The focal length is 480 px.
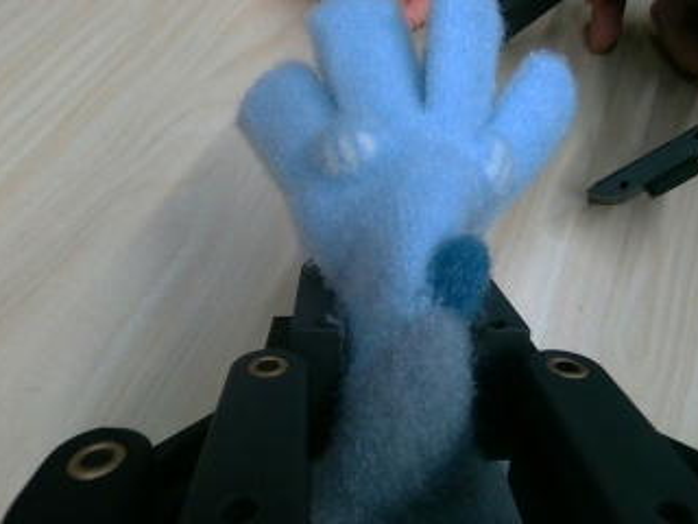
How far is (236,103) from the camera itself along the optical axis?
0.589 ft

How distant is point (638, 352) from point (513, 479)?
125 mm

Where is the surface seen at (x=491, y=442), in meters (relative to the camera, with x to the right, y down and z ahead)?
(0.023, 0.029, 0.076)

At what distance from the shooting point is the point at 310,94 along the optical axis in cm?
9.5

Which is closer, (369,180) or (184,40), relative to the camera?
(369,180)

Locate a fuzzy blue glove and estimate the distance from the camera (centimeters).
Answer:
(408, 186), 8.3 centimeters

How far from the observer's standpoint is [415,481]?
0.070 metres

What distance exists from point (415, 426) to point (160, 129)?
0.473 feet

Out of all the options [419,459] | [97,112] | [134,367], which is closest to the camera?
[419,459]

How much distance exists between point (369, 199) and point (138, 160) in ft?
0.370

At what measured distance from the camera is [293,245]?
16.2 cm

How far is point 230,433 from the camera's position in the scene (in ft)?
0.190

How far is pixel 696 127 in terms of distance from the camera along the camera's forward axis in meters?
0.161

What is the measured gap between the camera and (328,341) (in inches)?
3.10

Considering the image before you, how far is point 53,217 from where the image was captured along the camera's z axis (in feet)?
0.493

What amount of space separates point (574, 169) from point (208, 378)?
0.166 metres

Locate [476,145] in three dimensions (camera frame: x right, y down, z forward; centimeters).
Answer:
(2.4, -2.2, 8.9)

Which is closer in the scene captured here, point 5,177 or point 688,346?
point 5,177
